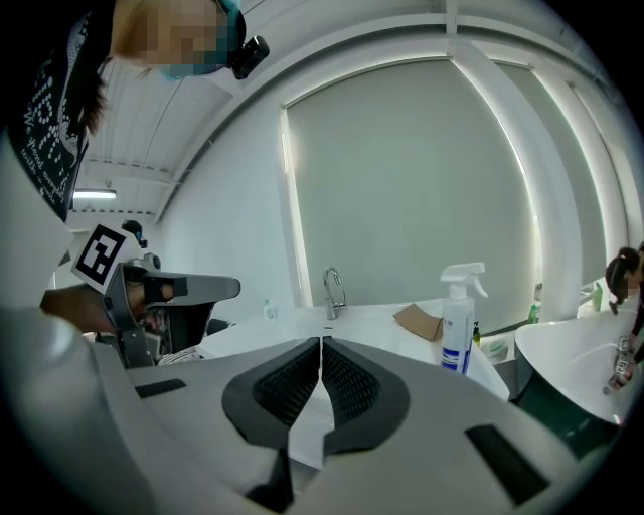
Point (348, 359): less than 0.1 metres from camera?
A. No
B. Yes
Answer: B. Yes
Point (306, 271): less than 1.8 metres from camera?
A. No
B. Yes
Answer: B. Yes
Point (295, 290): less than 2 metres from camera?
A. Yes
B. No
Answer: A. Yes
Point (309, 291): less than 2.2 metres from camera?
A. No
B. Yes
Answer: B. Yes
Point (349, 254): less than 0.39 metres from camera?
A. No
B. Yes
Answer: A. No
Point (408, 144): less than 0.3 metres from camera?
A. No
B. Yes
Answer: A. No
